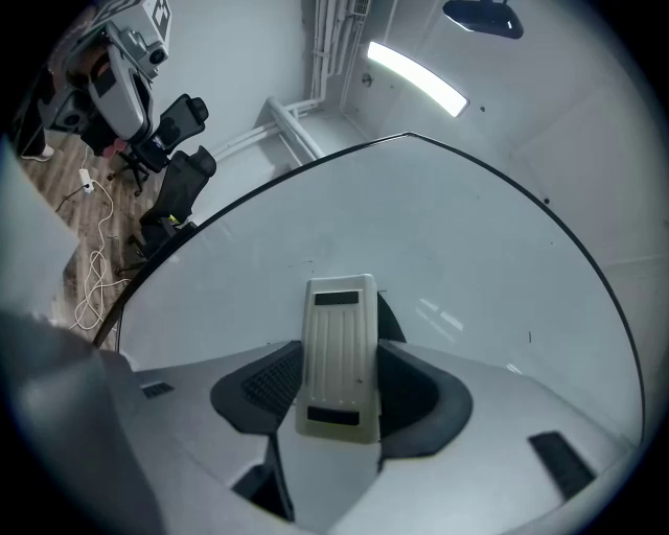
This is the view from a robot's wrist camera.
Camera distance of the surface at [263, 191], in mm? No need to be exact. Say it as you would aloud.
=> Two hundred sixty-nine millimetres.
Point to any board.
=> [450, 252]
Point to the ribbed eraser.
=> [337, 356]
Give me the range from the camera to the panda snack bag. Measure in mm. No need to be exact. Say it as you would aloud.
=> Panda snack bag not found.
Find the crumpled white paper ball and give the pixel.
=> Not in view.
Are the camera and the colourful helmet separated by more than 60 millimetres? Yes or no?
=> Not in the image.
